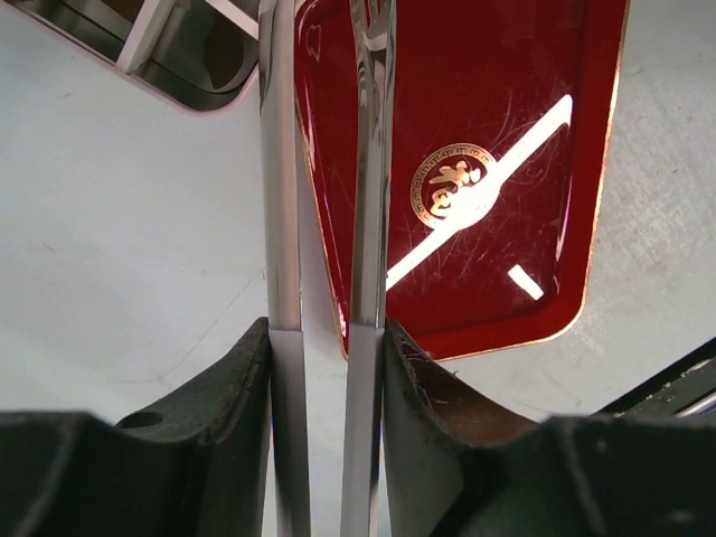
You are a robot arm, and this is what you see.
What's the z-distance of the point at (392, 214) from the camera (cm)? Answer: 30 centimeters
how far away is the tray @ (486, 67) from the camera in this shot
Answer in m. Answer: 0.26 meters
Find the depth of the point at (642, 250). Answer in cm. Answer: 34 centimeters
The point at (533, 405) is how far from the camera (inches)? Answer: 16 inches
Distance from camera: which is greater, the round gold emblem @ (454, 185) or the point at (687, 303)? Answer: The point at (687, 303)
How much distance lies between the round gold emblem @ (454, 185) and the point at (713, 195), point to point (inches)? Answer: 7 inches
